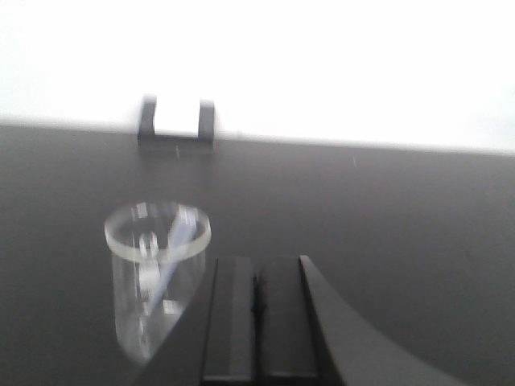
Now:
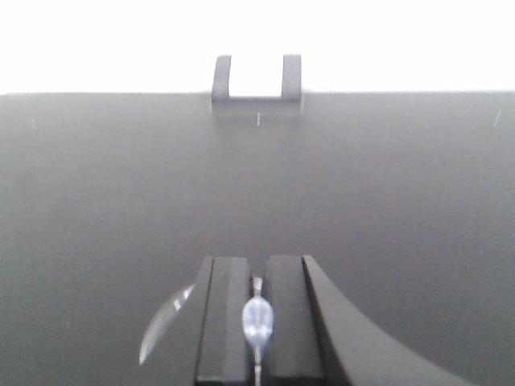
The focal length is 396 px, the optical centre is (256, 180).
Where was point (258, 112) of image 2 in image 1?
[177, 148]
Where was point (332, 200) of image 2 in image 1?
[235, 204]
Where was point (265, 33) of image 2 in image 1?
[185, 88]
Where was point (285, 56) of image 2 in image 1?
[201, 107]
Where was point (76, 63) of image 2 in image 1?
[11, 100]
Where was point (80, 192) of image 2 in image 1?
[19, 196]
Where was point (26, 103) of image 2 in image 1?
out of view
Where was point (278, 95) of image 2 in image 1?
[195, 135]
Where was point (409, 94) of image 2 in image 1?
[297, 143]
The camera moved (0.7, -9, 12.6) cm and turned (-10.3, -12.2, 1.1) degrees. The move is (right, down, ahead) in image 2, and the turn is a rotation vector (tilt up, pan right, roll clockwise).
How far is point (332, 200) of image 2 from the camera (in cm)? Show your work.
In image 1: (235, 204)
Lens distortion: small
Without the rotation = (235, 204) rotated by (10.3, 12.2, -1.1) degrees = (320, 132)
Disparity in y = 132 - 200 = -68 px
Pixels from centre = 132 - 180 = -48 px
Depth = (focal length × move down - pixels from centre × move ahead) / disparity = (396 × (-9) - (-48) × 12.6) / (-68) = (-3564 - (-604.8)) / (-68) = -2959.2 / (-68) = 43.5 cm
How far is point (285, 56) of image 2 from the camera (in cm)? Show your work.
In image 1: (201, 107)
Lens distortion: small
Without the rotation = (201, 107) rotated by (10.3, 12.2, -1.1) degrees = (283, 31)
Disparity in y = 31 - 56 = -25 px
Pixels from centre = 31 - 180 = -149 px
Depth = (focal length × move down - pixels from centre × move ahead) / disparity = (396 × (-9) - (-149) × 12.6) / (-25) = (-3564 - (-1877.4)) / (-25) = -1686.6 / (-25) = 67.5 cm
